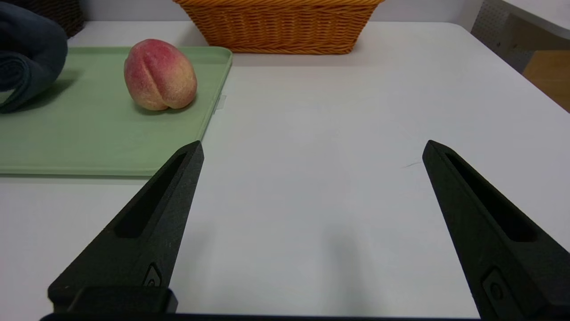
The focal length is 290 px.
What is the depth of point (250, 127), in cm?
31.1
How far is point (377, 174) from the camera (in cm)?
25.9
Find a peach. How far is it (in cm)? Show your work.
Pixel: (160, 75)
Edges: (156, 39), (163, 110)
Span in pixels = √((163 - 156)² + (110 - 39)²) = 71 px
Physical span ≈ 7.2 cm
Distance = focal length · physical span / span in pixels = 290 · 7.2 / 71 = 29.4 cm
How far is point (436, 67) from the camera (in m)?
0.414
